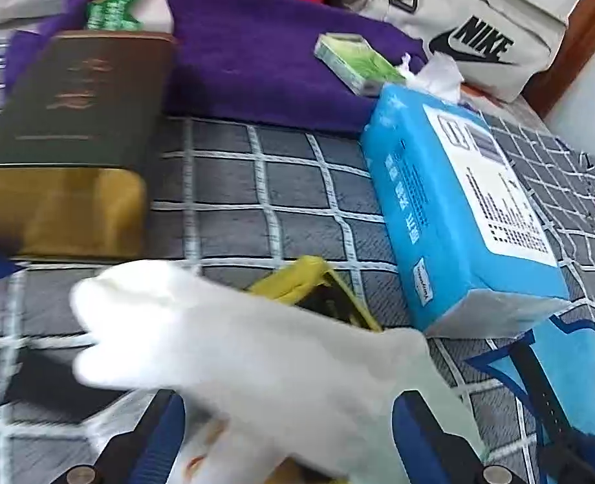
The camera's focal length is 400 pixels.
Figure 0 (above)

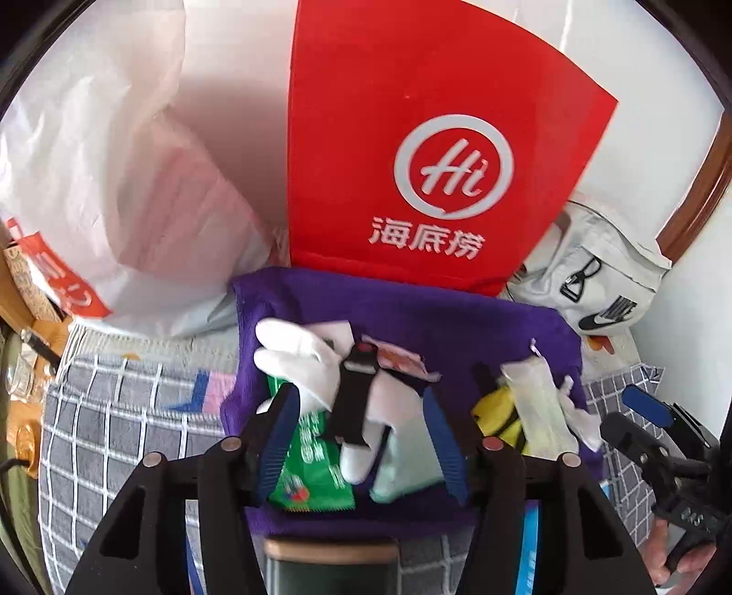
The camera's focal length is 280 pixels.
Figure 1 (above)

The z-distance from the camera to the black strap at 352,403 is sixteen centimetres.
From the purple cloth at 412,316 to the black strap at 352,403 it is thirteen centimetres.
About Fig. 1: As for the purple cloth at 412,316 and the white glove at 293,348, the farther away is the purple cloth.
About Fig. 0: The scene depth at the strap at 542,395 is nineteen centimetres.
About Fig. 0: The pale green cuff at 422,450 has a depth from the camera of eight centimetres.
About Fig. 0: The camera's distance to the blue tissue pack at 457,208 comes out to eighteen centimetres.
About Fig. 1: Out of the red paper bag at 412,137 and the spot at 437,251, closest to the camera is the red paper bag at 412,137.
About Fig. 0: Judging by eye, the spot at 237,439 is eleven centimetres from the camera.
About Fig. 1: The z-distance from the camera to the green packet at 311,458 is sixteen centimetres.
